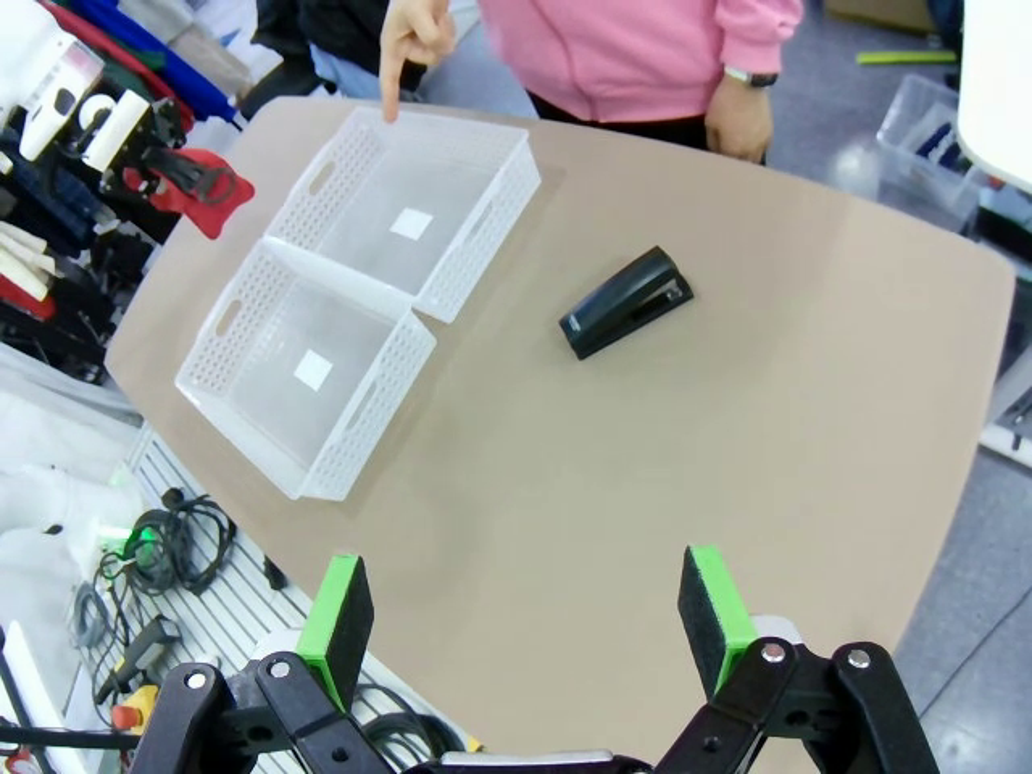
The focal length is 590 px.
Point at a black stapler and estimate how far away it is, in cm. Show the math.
Location: (647, 289)
Edges: (564, 334), (677, 270)
Size in the image = sqrt((677 - 564)**2 + (334 - 270)**2) = 130 px
Actual size ~ 11.2 cm
Distance = focal length * actual size / size in the image = 590 * 11.2 / 130 = 50.8 cm
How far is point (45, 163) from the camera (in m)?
0.414
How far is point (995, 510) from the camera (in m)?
1.056
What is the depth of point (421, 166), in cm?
70.1
